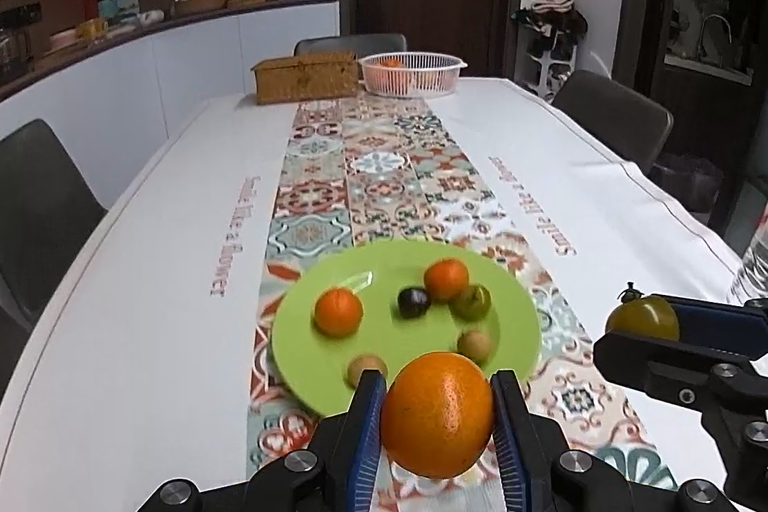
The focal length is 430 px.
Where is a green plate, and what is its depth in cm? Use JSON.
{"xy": [378, 270], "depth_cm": 40.2}
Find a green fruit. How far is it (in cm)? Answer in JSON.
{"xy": [650, 314], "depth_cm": 13.1}
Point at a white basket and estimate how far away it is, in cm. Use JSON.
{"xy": [425, 74], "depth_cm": 88.5}
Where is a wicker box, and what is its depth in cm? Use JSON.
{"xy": [305, 77], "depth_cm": 89.1}
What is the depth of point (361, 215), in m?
0.51
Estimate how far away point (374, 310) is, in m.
0.37
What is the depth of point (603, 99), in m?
0.79
